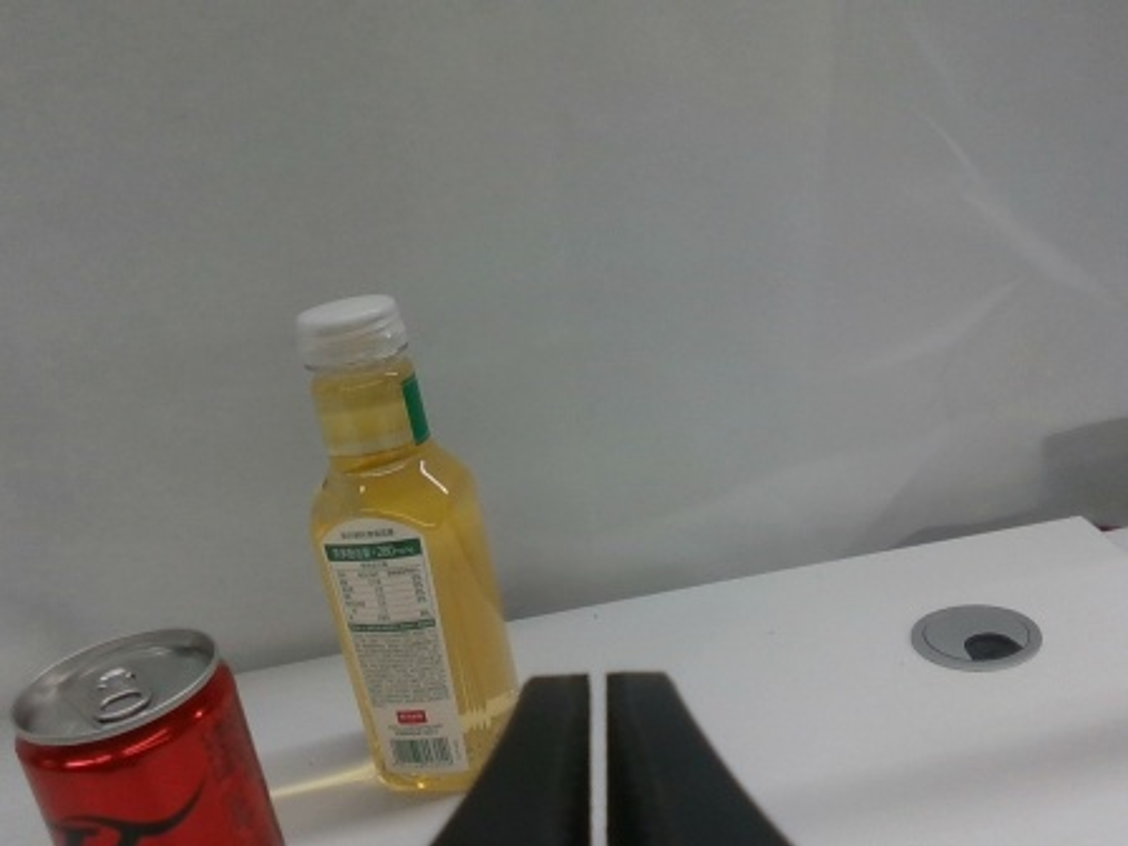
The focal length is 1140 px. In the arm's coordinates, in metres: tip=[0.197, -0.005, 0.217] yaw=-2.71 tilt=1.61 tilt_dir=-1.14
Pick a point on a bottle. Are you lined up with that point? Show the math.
Bottle: pixel (399, 524)
Going straight down, the gripper lands: below the image
Gap right in the image ≈ -0.082 m
Gap up in the image ≈ 0.299 m
Image right, in the arm's axes = (cos(yaw), sin(yaw)) = (cos(-2.71), sin(-2.71)) = (-0.908, -0.418)
Image up, in the arm's axes = (-sin(yaw), cos(yaw)) = (0.418, -0.908)
Move = gap right × image right + gap up × image up = -0.082 × (-0.908, -0.418) + 0.299 × (0.418, -0.908) = (0.199, -0.237) m
Goal = tip + move = (0.197, -0.005) + (0.199, -0.237) = (0.396, -0.242) m
Length of the move = √(0.199² + (-0.237)²) = 0.309 m
Lined up (within 0.02 m)? 0.309 ≥ 0.02, so no
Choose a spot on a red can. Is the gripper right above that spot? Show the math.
Red can: pixel (137, 754)
Going straight down, the gripper lands: below the image
Gap right in the image ≈ -0.135 m
Gap up in the image ≈ 0.162 m
Image right, in the arm's axes = (cos(yaw), sin(yaw)) = (cos(-2.71), sin(-2.71)) = (-0.908, -0.418)
Image up, in the arm's axes = (-sin(yaw), cos(yaw)) = (0.418, -0.908)
Move = gap right × image right + gap up × image up = -0.135 × (-0.908, -0.418) + 0.162 × (0.418, -0.908) = (0.190, -0.091) m
Goal = tip + move = (0.197, -0.005) + (0.190, -0.091) = (0.387, -0.096) m
Length of the move = √(0.190² + (-0.091)²) = 0.211 m
Lined up (within 0.02 m)? 0.211 ≥ 0.02, so no
